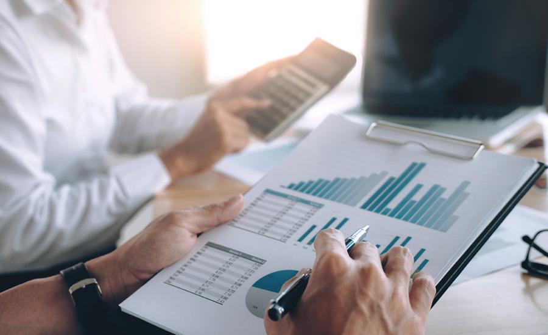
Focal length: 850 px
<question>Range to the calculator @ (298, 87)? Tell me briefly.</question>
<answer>The camera is separated from the calculator @ (298, 87) by 1298 millimetres.</answer>
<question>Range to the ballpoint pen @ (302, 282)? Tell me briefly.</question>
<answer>The camera is separated from the ballpoint pen @ (302, 282) by 807 millimetres.</answer>
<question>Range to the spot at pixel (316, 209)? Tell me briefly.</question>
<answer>The camera is separated from the spot at pixel (316, 209) by 952 millimetres.</answer>
